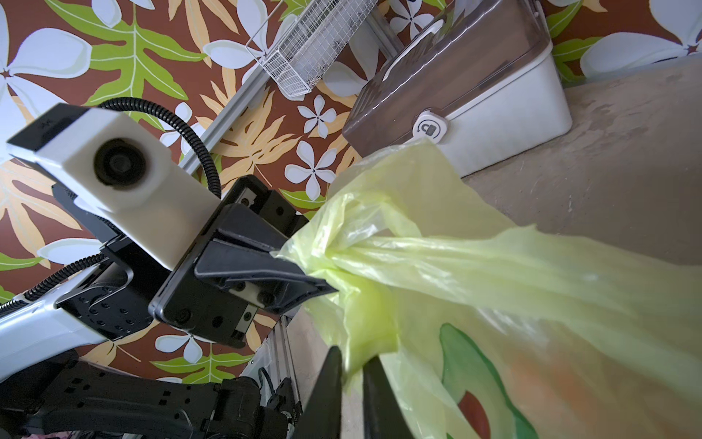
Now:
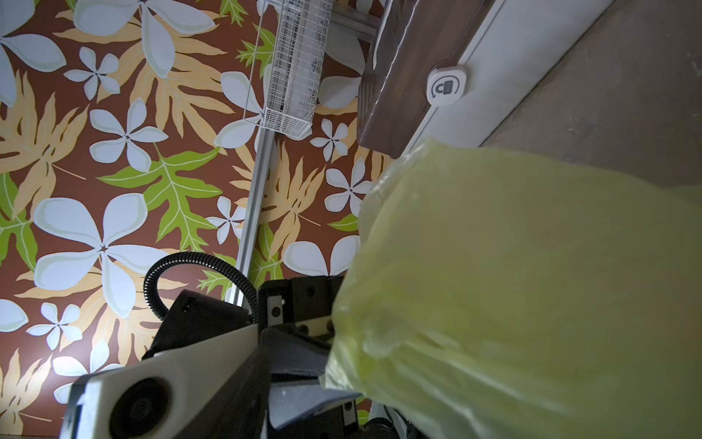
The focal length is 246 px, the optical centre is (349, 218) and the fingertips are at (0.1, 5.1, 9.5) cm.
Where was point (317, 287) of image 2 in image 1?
[286, 213]
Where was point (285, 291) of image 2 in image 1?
[260, 195]
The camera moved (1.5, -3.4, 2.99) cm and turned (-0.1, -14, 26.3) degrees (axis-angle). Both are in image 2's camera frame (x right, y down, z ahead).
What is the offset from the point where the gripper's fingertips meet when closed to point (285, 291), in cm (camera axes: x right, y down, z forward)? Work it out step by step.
Same point in image 1: (260, 195)
Lens distortion: small, but non-square pixels can throw off triangulation
Depth ≈ 17.4 cm
Right of the camera ≈ -4.6 cm
Down from the camera ≈ 4.8 cm
Offset = (right, down, depth) − fingertips = (-4.6, 4.8, 17.4) − (0.1, 5.1, 9.5) = (-4.7, -0.3, 7.9) cm
Between the fingers? no
